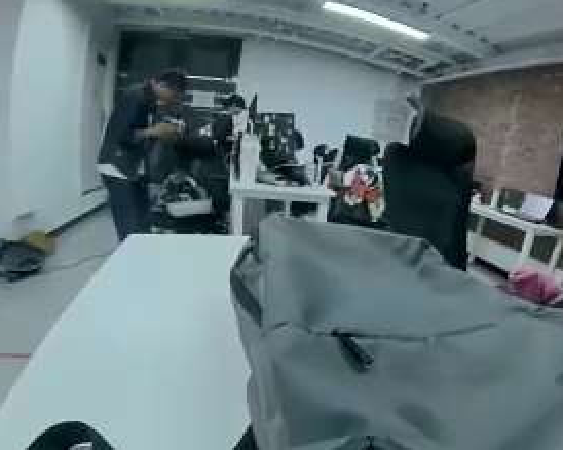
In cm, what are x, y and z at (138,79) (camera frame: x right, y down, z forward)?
(-220.3, -222.3, 470.4)

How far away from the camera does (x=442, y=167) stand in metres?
0.887

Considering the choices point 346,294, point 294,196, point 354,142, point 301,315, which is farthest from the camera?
point 354,142

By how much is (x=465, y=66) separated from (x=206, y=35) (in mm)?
3808

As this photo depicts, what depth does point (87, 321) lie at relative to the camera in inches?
13.73

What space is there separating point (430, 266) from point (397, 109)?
5320 mm

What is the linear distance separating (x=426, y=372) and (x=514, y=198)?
353.2 cm

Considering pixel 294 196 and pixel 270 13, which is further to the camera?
pixel 270 13

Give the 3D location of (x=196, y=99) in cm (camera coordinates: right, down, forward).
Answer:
(-133.5, -191.8, 488.0)

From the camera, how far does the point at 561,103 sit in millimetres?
2376

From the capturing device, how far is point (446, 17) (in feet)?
10.239

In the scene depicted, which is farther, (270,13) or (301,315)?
(270,13)

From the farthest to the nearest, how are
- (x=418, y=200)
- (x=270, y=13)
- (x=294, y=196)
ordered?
(x=270, y=13) > (x=294, y=196) > (x=418, y=200)

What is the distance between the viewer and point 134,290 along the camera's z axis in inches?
17.18

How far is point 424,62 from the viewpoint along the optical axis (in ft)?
15.023

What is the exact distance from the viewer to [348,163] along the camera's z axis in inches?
107.50

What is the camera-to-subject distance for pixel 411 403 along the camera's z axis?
14.9 cm

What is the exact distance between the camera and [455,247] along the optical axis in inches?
36.43

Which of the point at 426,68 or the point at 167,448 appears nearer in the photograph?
the point at 167,448

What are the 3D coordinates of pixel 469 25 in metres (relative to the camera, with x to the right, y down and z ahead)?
(2.083, -2.560, 3.142)

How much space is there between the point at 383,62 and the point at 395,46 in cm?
65.5

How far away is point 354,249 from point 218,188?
2171mm

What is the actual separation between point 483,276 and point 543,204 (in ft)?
3.308
